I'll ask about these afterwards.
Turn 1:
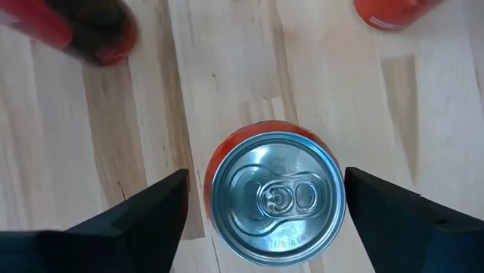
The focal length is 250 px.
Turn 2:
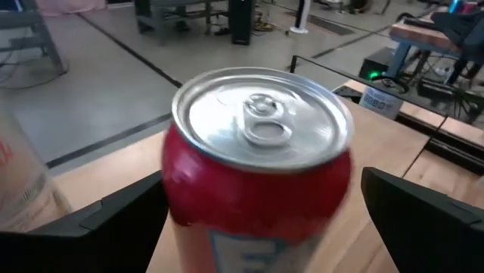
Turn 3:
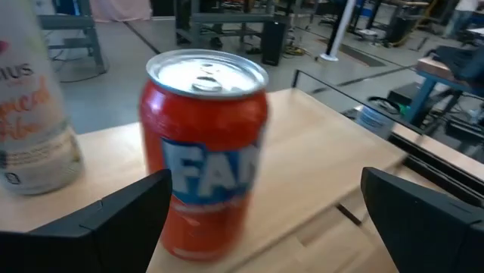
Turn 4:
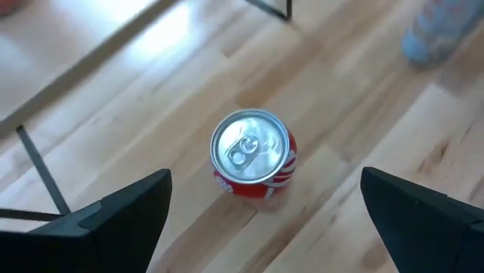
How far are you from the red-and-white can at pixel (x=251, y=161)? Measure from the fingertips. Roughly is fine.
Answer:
5 cm.
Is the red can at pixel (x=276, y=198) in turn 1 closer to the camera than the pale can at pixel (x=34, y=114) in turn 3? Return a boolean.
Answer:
True
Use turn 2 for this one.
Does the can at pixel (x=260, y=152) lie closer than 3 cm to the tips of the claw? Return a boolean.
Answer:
False
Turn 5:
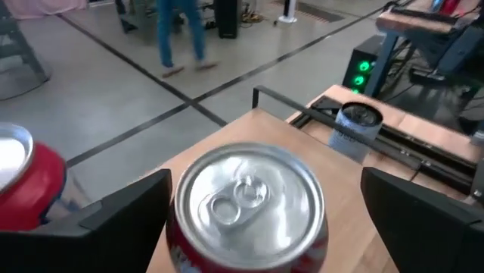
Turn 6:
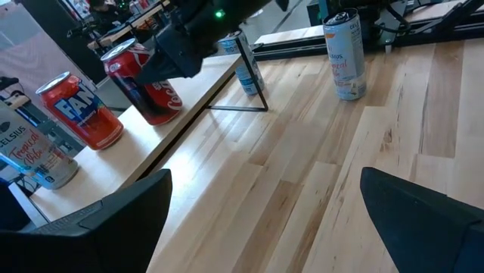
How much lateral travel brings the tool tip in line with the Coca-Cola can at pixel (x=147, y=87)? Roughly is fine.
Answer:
15 cm to the left.
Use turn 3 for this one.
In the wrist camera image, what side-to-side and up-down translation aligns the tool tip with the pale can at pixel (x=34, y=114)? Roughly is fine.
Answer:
15 cm to the left, 2 cm up.
